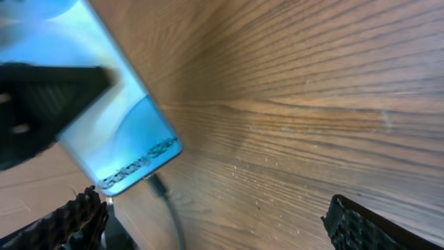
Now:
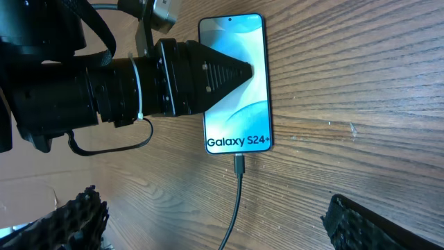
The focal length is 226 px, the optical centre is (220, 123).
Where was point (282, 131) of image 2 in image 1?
[296, 123]
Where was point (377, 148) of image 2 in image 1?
[420, 142]
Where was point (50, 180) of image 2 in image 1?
[67, 180]
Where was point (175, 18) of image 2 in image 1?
moved
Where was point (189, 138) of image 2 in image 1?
[194, 134]
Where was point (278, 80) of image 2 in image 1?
[286, 63]
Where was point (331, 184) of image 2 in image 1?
[360, 185]
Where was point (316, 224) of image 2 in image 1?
hidden
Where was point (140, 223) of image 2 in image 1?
[155, 221]
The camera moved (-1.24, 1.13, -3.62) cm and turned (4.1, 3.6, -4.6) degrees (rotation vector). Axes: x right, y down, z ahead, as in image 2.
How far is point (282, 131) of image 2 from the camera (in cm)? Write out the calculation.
Match in image 1: (296, 123)
Lens distortion: small
Without the rotation = (296, 123) rotated by (-4.1, -3.6, 4.6) degrees = (280, 144)
Parallax in y = 144 - 131 = 13 px
Pixels from centre = 144 - 123 = 21 px
Depth = (focal length * move down - pixels from centre * move ahead) / parallax = (226 * 1.13 - 21 * (-3.62)) / 13 = (255.38 - (-76.02)) / 13 = 331.4 / 13 = 25.5 cm
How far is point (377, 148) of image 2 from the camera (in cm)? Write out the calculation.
Match in image 1: (420, 142)
Lens distortion: small
Without the rotation = (420, 142) rotated by (-4.1, -3.6, 4.6) degrees = (395, 172)
Parallax in y = 172 - 148 = 24 px
Pixels from centre = 172 - 123 = 49 px
Depth = (focal length * move down - pixels from centre * move ahead) / parallax = (226 * 1.13 - 49 * (-3.62)) / 24 = (255.38 - (-177.38)) / 24 = 432.76 / 24 = 18.0 cm
